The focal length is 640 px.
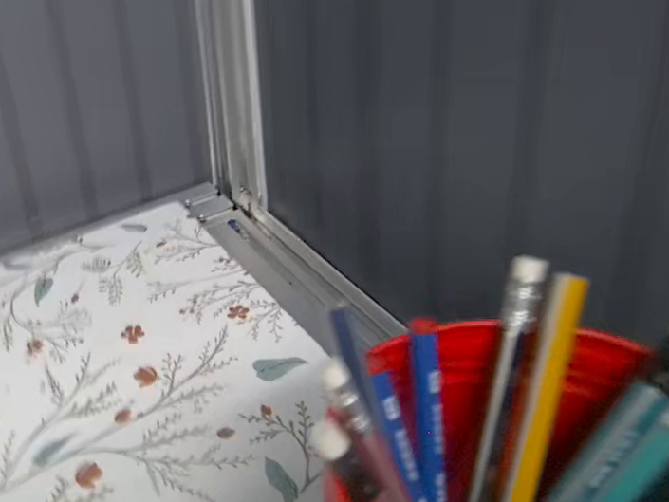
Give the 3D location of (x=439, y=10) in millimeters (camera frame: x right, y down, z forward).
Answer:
(53, -123, 382)

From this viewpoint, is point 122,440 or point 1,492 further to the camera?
point 122,440

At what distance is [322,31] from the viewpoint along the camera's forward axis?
0.470 m

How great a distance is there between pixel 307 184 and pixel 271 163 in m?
0.057

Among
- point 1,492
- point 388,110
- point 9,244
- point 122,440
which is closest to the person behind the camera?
point 1,492

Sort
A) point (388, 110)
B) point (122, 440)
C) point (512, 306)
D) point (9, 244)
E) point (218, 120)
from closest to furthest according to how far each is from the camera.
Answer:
1. point (512, 306)
2. point (122, 440)
3. point (388, 110)
4. point (9, 244)
5. point (218, 120)

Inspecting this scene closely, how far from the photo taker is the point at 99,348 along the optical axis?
1.376 feet

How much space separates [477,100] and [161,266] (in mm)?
247

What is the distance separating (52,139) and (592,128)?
38.8 centimetres

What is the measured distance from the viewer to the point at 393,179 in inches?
18.47

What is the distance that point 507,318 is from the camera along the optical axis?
0.707 feet

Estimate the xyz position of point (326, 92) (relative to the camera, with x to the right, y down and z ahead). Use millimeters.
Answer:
(-7, -109, 492)

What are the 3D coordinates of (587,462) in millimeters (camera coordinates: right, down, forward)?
(61, 51, 214)

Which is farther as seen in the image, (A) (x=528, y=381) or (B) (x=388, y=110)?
(B) (x=388, y=110)

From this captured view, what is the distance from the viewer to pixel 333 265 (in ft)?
1.894

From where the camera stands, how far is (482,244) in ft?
1.399

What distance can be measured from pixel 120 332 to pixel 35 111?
0.203m

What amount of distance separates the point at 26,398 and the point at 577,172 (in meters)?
0.322

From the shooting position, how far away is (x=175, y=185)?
2.024ft

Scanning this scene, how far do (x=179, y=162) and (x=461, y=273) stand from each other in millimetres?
282

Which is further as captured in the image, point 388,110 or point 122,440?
point 388,110

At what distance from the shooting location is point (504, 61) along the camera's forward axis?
363 millimetres

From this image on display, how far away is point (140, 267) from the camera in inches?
19.45
